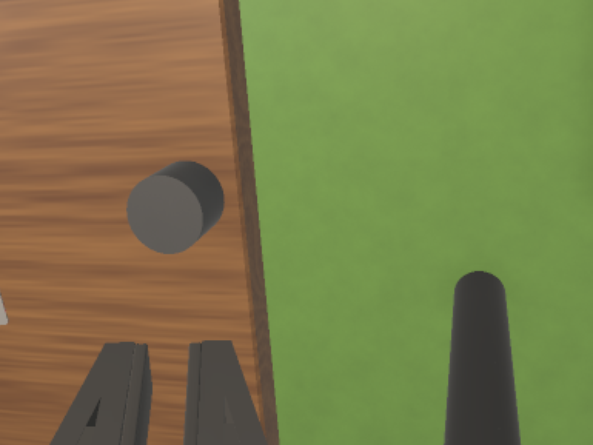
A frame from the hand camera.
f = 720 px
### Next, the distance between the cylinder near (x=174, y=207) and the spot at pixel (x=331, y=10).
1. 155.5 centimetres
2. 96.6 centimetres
2

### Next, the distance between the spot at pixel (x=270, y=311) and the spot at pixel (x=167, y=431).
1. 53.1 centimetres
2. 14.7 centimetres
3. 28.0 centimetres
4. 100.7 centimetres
4

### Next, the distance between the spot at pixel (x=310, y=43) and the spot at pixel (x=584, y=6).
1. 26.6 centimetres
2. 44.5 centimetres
2

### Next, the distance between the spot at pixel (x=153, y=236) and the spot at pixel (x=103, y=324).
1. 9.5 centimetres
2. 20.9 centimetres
1

